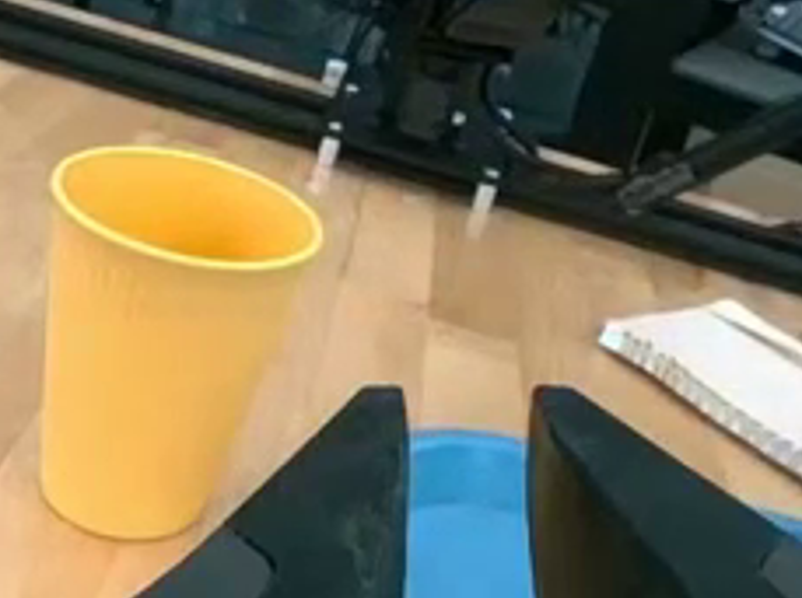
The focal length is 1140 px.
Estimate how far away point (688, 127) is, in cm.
128.3
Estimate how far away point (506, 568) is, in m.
0.43
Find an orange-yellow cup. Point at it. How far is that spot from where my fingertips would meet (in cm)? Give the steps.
Where the fingertips would meet: pixel (462, 437), depth: about 11.0 cm
Orange-yellow cup: pixel (141, 435), depth: about 35.5 cm
Ahead = object depth - fingertip depth = 35.5 - 11.0 = 24.5 cm
Right of the fingertips: about -7.7 cm
Down from the fingertips: about 4.2 cm
Distance = sqrt(ahead^2 + right^2 + down^2) = sqrt(24.5^2 + (-7.7)^2 + 4.2^2) = 26.0 cm
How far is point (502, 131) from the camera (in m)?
0.77
